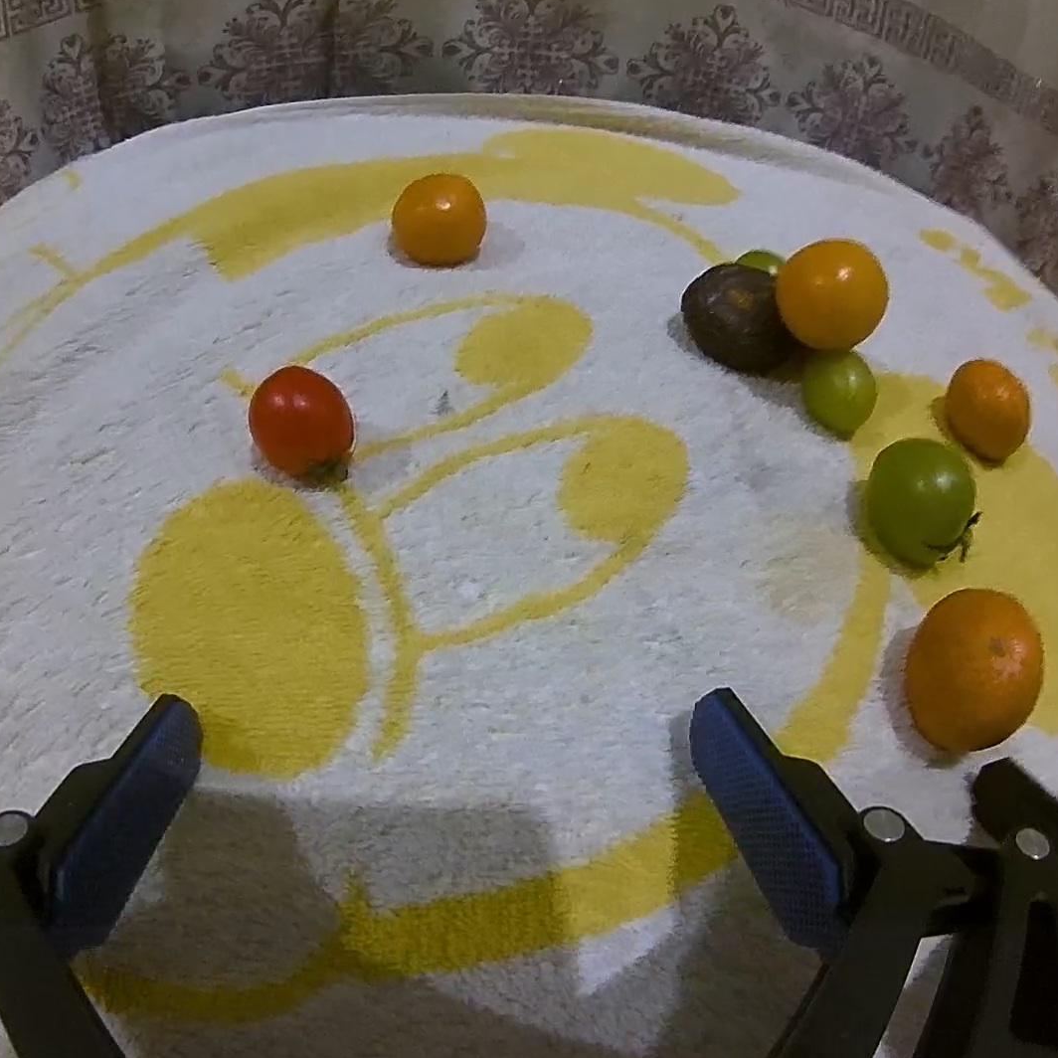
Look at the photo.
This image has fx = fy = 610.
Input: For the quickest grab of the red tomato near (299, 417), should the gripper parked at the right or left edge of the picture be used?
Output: left
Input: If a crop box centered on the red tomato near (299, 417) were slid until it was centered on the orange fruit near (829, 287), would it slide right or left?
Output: right
